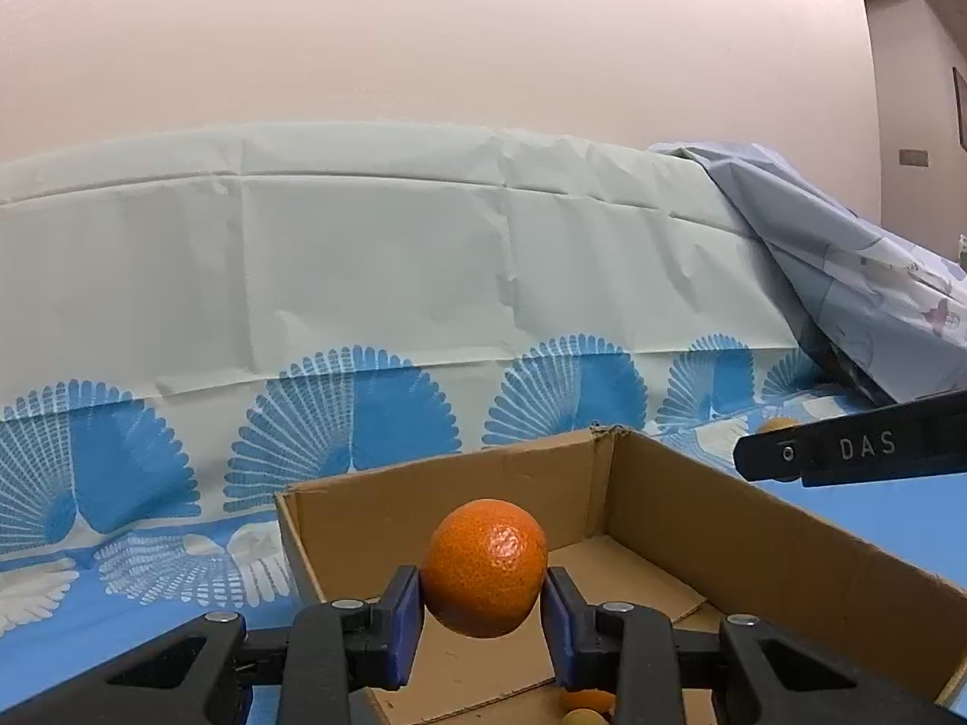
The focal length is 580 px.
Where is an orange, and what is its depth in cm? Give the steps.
Position in the image: (482, 574)
Edges: (461, 633), (506, 502)
Apparent size = sqrt((506 - 461)^2 + (633 - 502)^2) = 139 px
Real size ≈ 3.7 cm
Distance = focal length * real size / apparent size = 580 * 3.7 / 139 = 15.4 cm
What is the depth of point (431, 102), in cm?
74.4
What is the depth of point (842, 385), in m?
1.044
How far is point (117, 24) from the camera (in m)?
0.484
